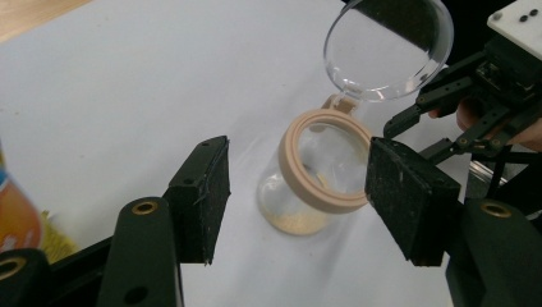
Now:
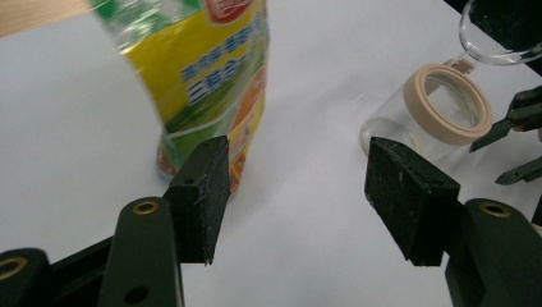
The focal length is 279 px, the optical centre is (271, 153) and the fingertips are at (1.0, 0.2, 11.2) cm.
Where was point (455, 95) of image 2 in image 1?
[344, 136]
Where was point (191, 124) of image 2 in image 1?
out of view
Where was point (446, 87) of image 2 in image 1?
[332, 129]
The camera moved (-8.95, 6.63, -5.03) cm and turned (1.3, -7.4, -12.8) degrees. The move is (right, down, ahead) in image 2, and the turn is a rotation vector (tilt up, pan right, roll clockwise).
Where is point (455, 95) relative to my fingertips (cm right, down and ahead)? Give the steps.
Match in image 1: (344, 136)
Lens distortion: small
Corrected for the turn = (344, 136) rotated by (-1.3, 7.4, 12.8) degrees = (385, 163)
Shift in x = 385 − 455 = -70 px
Pixels from centre = 385 − 271 = 114 px
Depth = (focal length × move right − pixels from centre × move ahead) ÷ shift = (279 × (-8.95) − 114 × (-5.03)) ÷ (-70) = (-2497.05 − (-573.42)) ÷ (-70) = -1923.63 ÷ (-70) = 27.5 cm
Right of the camera ≈ 18.4 cm
Down from the camera ≈ -5.9 cm
Offset = (right, down, depth) − fingertips = (18.4, -5.9, 27.5) − (1.0, 0.2, 11.2) = (17.4, -6.1, 16.3) cm
Between the fingers? no
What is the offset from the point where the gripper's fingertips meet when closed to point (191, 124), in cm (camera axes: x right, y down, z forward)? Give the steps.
Match in image 1: out of view, so can't triangulate
Depth ≈ 10.9 cm
Right of the camera = (x − centre x) × depth ÷ focal length = (191 − 271) × 10.9 ÷ 279 = -3.1 cm
Down from the camera = (y − centre y) × depth ÷ focal length = (124 − 153) × 10.9 ÷ 279 = -1.1 cm
Offset = (right, down, depth) − fingertips = (-3.1, -1.1, 10.9) − (1.0, 0.2, 11.2) = (-4.1, -1.3, -0.3) cm
Between the fingers? maybe
